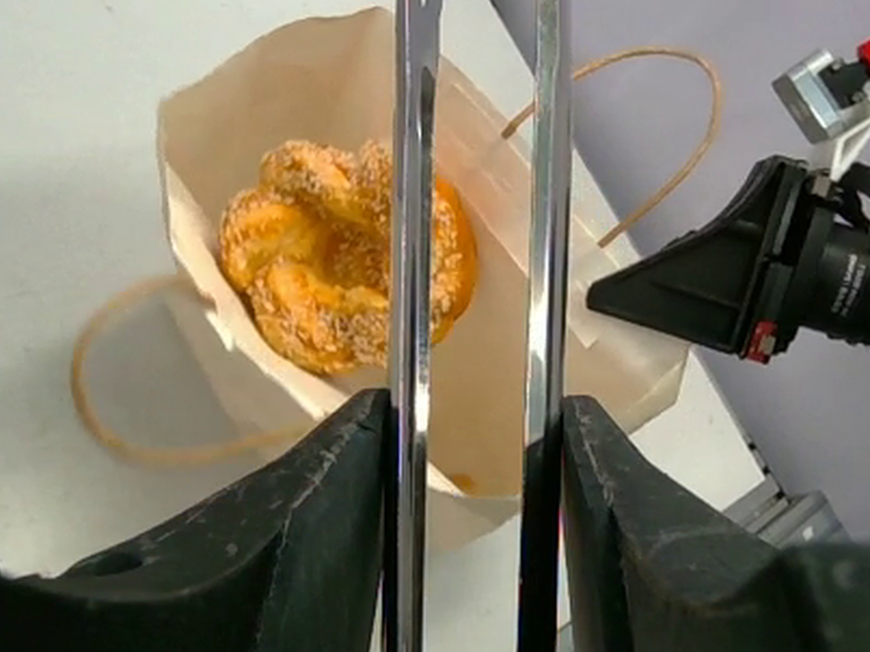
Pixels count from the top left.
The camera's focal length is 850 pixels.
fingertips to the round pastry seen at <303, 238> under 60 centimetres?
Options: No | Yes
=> Yes
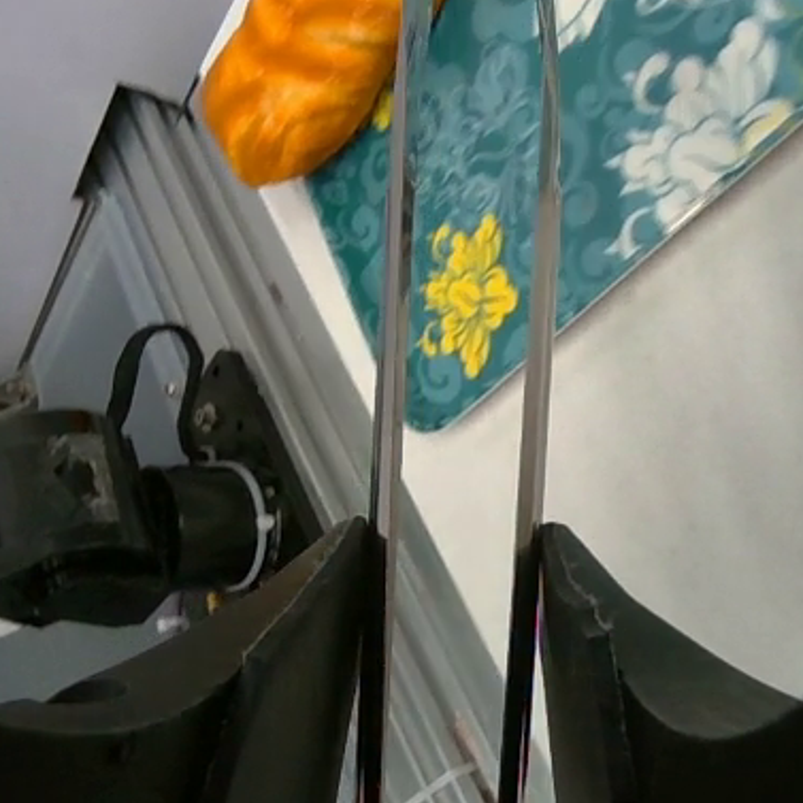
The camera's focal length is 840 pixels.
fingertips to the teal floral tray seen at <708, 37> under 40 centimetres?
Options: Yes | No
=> Yes
